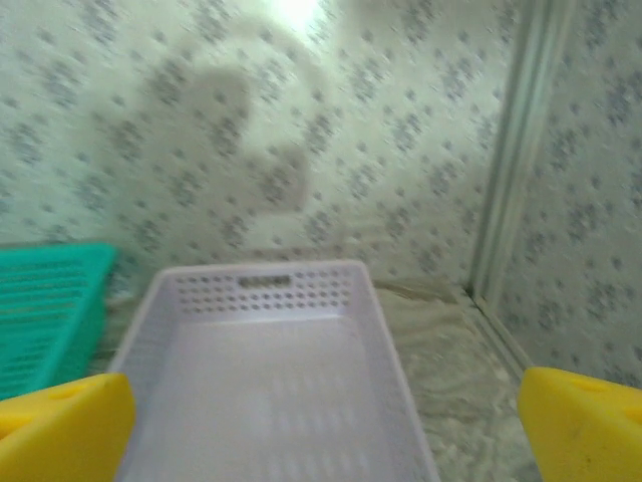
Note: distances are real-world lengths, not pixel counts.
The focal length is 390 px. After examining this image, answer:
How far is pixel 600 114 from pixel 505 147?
0.127 m

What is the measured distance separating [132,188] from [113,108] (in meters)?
0.098

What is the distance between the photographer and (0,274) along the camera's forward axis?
47.8 centimetres

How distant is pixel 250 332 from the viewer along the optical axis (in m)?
0.496

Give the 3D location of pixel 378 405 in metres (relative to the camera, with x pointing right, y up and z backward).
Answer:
(0.057, -0.165, -0.394)

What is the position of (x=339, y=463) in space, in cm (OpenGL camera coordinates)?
(1.5, -19.8, -34.7)

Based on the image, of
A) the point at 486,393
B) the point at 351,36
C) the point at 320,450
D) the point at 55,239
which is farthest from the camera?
the point at 55,239

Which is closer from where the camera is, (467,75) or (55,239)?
(467,75)

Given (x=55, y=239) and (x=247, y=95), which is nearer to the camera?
(x=247, y=95)

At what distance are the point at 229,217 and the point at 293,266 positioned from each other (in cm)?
11.8

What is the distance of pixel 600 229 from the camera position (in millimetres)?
402

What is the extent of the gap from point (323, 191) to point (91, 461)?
469 mm

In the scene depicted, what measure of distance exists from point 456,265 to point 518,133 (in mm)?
216

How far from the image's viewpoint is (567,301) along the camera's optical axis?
0.455 meters

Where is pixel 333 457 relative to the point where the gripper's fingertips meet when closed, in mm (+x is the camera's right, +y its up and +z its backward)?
(9, -160, -259)

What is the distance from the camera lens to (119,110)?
0.455m

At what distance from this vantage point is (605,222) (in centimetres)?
39.5

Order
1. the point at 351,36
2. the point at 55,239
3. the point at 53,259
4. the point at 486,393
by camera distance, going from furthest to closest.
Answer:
the point at 55,239 > the point at 53,259 > the point at 351,36 > the point at 486,393

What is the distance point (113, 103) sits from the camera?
1.479 ft

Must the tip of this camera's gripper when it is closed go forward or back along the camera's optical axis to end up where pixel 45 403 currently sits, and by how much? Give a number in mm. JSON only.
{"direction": "back", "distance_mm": 18}

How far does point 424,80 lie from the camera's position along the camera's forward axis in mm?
481

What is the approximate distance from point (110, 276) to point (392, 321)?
1.309ft

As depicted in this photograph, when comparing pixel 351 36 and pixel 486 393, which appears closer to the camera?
pixel 486 393

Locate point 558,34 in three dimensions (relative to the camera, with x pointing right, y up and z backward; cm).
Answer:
(26.4, 23.2, -43.4)

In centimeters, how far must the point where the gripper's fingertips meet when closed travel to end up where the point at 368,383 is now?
35.6

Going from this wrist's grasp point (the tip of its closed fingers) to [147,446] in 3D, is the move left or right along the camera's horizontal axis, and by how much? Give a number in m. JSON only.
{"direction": "left", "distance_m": 0.164}

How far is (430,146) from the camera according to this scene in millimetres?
521
